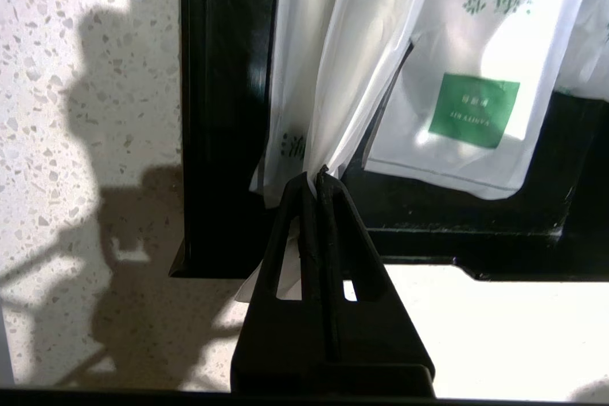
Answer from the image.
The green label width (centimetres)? 3
